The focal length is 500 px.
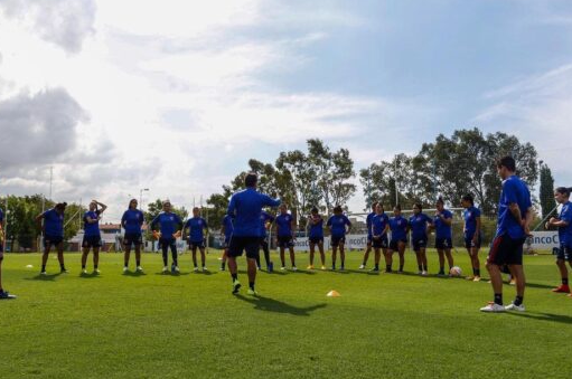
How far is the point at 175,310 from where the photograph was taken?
6815 millimetres

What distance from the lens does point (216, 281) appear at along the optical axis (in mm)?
11523

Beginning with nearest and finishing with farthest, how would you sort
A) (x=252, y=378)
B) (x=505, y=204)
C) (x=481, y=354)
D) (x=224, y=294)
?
(x=252, y=378) < (x=481, y=354) < (x=505, y=204) < (x=224, y=294)

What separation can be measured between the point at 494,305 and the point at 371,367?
3770 mm

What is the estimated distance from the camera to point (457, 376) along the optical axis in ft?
13.0

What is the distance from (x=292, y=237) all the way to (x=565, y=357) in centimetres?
1251

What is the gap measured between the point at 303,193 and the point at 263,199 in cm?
4883

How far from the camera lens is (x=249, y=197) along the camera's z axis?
8.96m

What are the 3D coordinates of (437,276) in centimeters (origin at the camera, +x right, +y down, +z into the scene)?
(424, 245, 1404)

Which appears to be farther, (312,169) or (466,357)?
(312,169)

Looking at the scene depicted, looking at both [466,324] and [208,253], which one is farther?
[208,253]

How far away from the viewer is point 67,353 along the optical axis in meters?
4.48

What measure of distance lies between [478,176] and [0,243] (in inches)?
2392

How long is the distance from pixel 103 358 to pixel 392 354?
8.45 feet

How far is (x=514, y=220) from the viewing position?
7342 millimetres

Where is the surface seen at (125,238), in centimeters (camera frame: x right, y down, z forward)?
(-495, 153, 1523)

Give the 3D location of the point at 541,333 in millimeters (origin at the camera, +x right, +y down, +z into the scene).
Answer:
(2805, 1589, 5538)

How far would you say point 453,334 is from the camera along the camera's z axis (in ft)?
17.8

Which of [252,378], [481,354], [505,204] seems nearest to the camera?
[252,378]

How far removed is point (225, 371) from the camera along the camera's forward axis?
13.2 feet

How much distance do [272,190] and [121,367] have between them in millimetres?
52933

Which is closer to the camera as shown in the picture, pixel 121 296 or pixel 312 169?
pixel 121 296

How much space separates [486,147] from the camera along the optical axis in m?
68.7
